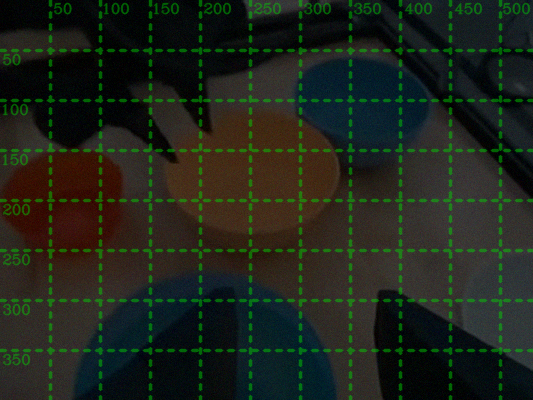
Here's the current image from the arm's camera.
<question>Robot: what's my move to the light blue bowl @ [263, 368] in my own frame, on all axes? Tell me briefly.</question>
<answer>Estimate: 0.3 centimetres left, 16.8 centimetres down and 21.5 centimetres forward.</answer>
